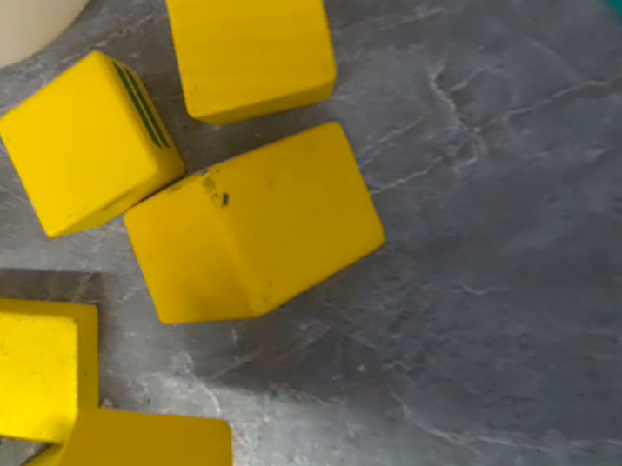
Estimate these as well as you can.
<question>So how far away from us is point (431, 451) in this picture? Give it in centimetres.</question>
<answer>15.3 centimeters</answer>
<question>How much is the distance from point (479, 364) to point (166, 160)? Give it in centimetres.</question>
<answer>8.2 centimeters</answer>
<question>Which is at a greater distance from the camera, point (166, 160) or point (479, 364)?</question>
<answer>Point (479, 364)</answer>
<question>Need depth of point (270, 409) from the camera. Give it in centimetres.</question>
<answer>15.3 centimeters</answer>
